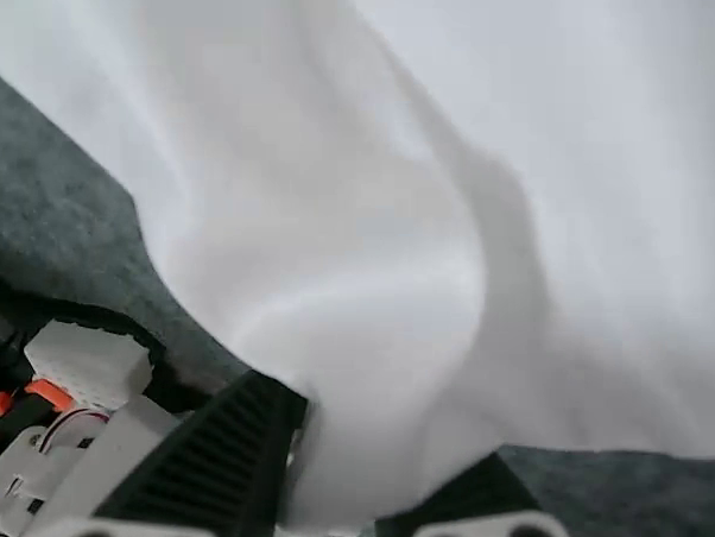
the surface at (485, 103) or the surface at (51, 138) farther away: the surface at (51, 138)
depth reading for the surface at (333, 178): 107 millimetres
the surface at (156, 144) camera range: 118 millimetres
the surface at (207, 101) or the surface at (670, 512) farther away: the surface at (670, 512)
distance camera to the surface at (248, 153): 111 millimetres
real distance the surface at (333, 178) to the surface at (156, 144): 41 millimetres
